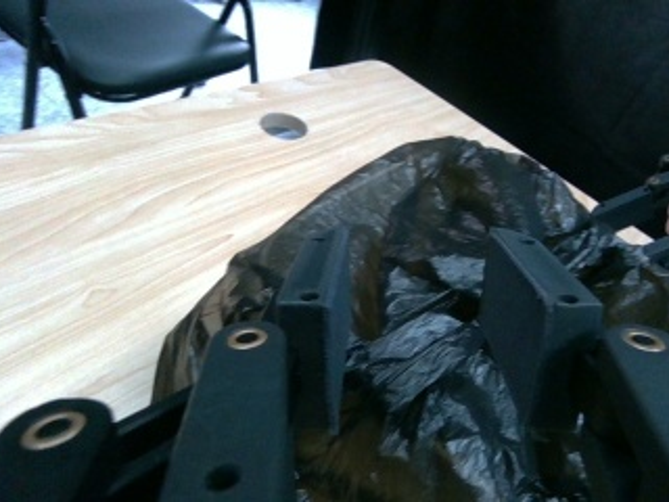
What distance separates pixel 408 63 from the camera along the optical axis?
1.595 metres

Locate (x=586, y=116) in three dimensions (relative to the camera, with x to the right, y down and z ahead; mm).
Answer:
(701, -376, 1199)

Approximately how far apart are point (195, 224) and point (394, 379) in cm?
27.7

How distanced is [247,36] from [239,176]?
73.8 cm

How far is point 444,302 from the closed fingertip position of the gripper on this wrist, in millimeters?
36

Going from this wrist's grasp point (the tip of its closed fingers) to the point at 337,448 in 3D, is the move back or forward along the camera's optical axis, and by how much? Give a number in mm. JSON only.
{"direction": "forward", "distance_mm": 18}

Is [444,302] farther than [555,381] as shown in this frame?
Yes

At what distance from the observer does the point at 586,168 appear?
1.250m

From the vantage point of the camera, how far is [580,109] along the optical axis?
120.7 centimetres

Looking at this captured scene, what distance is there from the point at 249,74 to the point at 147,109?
683 mm

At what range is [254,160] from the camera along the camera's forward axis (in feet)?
1.444

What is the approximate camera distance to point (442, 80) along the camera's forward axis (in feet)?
5.016

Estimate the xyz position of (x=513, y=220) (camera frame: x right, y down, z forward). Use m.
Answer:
(0.079, -0.013, 0.193)

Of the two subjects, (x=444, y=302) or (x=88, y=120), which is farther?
(x=88, y=120)

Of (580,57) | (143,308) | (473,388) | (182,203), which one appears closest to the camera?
(473,388)

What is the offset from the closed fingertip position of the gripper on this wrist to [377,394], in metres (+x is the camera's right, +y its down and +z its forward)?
(-0.008, 0.032, 0.014)

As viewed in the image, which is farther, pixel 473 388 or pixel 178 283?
pixel 178 283

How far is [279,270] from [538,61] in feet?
4.461

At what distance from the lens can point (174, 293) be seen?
321mm

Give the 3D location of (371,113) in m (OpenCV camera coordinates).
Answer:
(0.045, -0.166, 0.547)

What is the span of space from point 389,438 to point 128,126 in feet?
1.349

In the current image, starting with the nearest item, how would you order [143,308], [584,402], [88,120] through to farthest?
[584,402] → [143,308] → [88,120]

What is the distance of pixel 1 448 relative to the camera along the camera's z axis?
5.4cm

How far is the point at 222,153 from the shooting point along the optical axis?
43.7 cm

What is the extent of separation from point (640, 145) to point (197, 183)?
46.59 inches

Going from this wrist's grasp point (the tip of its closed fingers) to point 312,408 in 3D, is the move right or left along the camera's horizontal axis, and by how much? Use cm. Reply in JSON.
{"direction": "left", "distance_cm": 2.4}

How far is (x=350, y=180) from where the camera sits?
0.204 metres
